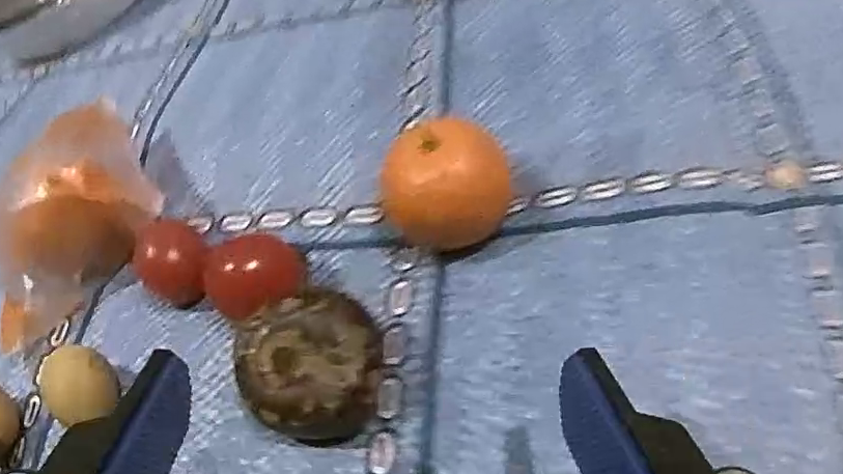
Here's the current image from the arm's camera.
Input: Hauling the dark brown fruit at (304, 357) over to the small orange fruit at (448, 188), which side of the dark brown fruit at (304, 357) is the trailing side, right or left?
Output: left
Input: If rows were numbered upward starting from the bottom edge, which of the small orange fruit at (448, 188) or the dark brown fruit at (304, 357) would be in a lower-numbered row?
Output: the dark brown fruit
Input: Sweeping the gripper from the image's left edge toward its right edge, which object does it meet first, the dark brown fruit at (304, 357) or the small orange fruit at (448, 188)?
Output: the dark brown fruit
